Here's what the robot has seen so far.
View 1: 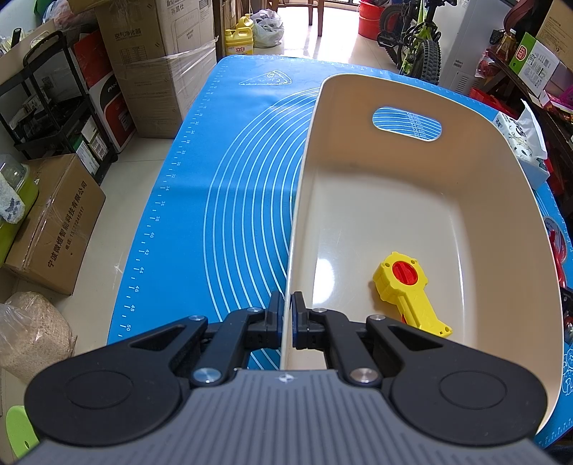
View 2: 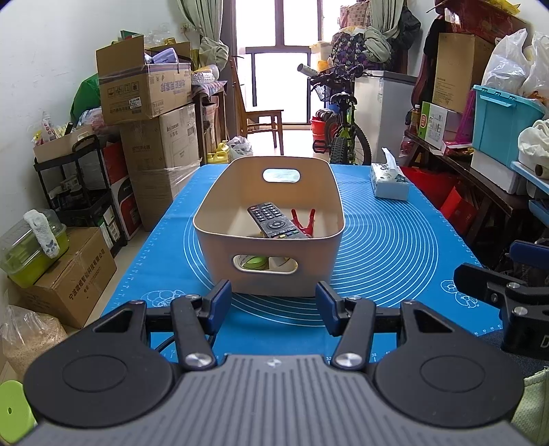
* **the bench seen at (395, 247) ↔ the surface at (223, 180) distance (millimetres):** 352
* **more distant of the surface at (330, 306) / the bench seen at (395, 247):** bench seen at (395, 247)
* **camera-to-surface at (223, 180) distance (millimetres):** 465
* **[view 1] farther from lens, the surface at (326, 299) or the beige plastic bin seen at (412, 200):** beige plastic bin seen at (412, 200)
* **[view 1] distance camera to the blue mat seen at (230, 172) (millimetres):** 299
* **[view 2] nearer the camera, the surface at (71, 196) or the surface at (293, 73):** surface at (71, 196)
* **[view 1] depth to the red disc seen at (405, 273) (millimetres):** 217
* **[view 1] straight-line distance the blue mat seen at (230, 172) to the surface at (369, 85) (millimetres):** 180
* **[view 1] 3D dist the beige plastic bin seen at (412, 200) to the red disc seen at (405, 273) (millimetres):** 109
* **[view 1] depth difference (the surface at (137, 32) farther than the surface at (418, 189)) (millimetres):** 244
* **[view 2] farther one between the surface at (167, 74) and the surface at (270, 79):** surface at (270, 79)
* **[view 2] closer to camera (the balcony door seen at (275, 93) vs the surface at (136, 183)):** surface at (136, 183)
